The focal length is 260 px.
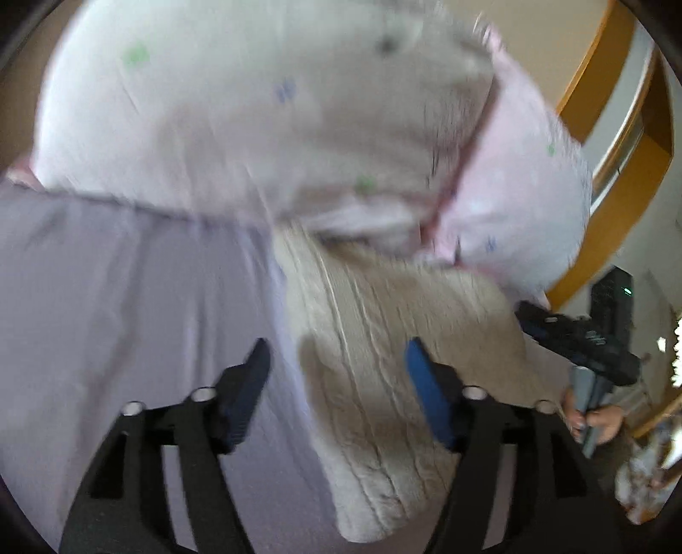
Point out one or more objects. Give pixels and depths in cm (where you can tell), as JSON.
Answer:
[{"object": "wooden headboard", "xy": [618, 141]}, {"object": "cream knitted garment", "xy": [384, 384]}, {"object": "pale lilac sheet", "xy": [128, 307], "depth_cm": 13.5}]

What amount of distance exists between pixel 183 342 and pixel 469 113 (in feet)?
1.237

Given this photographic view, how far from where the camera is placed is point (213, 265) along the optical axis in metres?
0.194

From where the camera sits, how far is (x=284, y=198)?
9.10 inches

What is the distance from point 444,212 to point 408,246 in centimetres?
9.9

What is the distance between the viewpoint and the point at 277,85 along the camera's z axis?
0.524 ft

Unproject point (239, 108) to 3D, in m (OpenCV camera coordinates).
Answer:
(-0.077, -0.132, 0.161)

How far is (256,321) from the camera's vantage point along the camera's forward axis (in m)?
0.181

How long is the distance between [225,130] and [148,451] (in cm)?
20.9

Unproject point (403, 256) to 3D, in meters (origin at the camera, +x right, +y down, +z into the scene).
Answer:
(0.078, -0.027, 0.315)

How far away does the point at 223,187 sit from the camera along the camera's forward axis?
0.665 ft

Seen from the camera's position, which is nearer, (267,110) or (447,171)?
(267,110)

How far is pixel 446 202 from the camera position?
360mm

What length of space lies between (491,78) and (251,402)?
0.432 m

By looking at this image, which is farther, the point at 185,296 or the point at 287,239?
the point at 287,239

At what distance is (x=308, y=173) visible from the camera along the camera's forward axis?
220 millimetres

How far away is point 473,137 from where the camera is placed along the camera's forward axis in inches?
12.19
